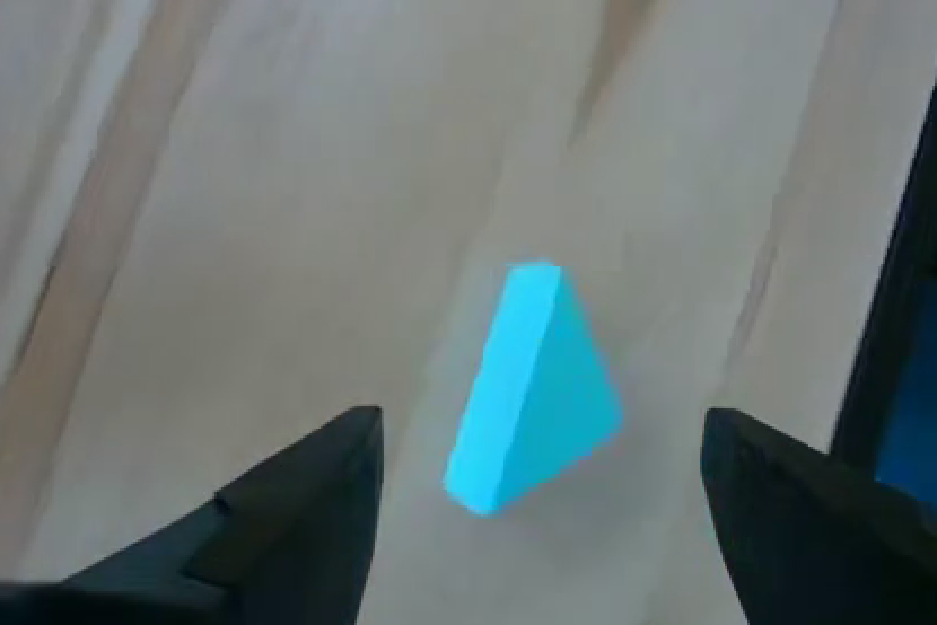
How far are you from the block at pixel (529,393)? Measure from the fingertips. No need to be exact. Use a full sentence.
Measured from the fingertips, the block at pixel (529,393) is 7 centimeters away.
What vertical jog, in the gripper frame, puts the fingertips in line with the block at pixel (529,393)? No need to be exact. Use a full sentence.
For the arm to point straight at the block at pixel (529,393), its up/down shift in the gripper's frame is 2 centimeters down.
